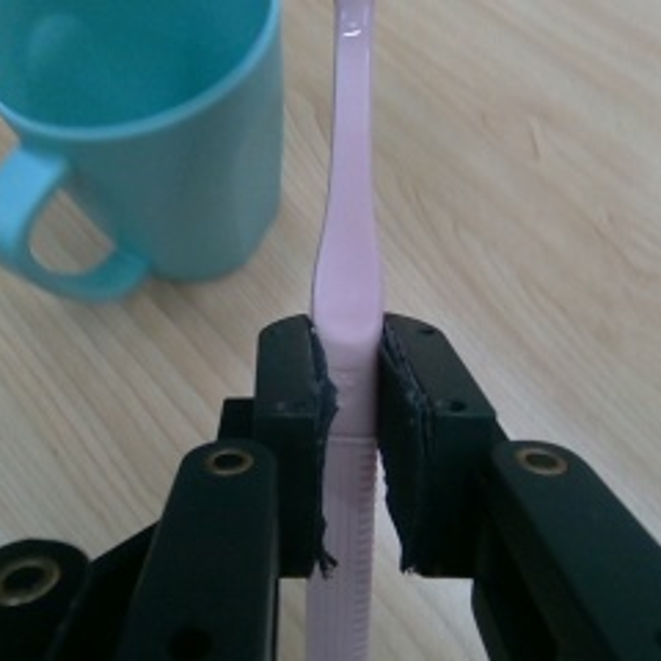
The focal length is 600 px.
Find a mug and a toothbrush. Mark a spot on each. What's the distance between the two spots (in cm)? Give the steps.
Mug: pixel (136, 136), depth: about 15.0 cm
Toothbrush: pixel (348, 260), depth: about 9.8 cm
Gap in the image plane: about 6.1 cm
Depth gap = 15.0 - 9.8 = 5.2 cm
Straight-line distance = sqrt(gap in the image plane^2 + depth gap^2) = sqrt(6.1^2 + 5.2^2) = 8.0 cm
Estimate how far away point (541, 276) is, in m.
0.24
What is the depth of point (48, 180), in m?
0.16
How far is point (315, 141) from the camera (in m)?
0.27
